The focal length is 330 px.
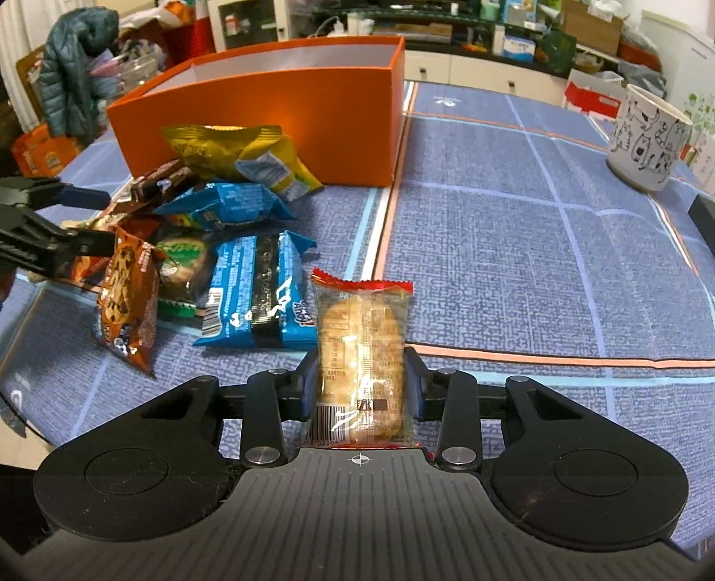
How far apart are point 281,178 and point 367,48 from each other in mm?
221

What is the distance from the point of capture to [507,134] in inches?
13.69

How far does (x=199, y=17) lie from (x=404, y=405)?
2.077m

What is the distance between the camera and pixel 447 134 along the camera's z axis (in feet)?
1.118

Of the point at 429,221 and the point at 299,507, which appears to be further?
the point at 429,221

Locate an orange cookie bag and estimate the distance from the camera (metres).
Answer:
(128, 304), 0.155 metres

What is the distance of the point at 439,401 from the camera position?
89 mm

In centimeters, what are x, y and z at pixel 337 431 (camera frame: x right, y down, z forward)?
(-1.0, 5.4, 11.1)

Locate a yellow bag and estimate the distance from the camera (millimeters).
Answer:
(237,154), 181 millimeters

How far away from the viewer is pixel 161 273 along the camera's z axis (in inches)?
7.17

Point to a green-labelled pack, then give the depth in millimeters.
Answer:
(183, 264), 191 millimeters

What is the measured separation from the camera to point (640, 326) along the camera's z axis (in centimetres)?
17.3

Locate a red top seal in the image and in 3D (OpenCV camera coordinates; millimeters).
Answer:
(362, 285), at (-1, 2, 153)

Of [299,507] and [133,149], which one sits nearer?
[299,507]

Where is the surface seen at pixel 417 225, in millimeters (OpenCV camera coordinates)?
(39, -40, 239)

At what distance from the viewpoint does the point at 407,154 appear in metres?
0.309

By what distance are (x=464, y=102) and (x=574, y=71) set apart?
1.155 m

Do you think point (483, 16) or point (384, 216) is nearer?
point (384, 216)

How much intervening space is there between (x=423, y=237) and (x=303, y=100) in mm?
134

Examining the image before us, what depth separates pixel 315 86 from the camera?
207 mm

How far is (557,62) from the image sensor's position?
1023 millimetres
